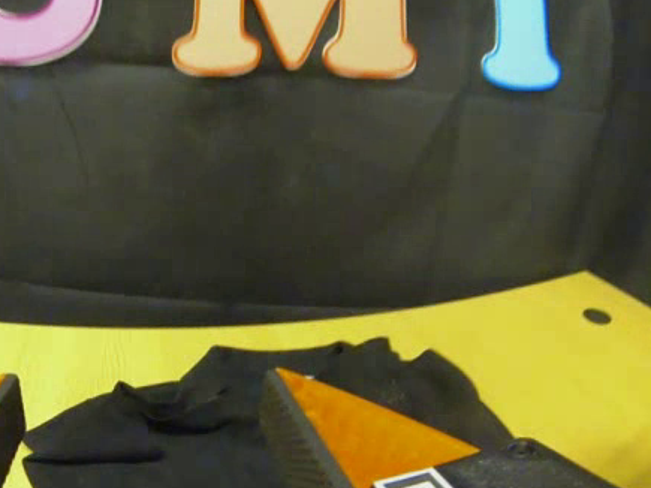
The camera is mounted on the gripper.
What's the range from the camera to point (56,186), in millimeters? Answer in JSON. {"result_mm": 523}
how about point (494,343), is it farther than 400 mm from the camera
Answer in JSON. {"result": true}
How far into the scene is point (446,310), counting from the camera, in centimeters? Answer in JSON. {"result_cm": 66}
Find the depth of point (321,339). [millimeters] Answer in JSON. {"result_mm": 563}
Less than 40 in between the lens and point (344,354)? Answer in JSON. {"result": true}
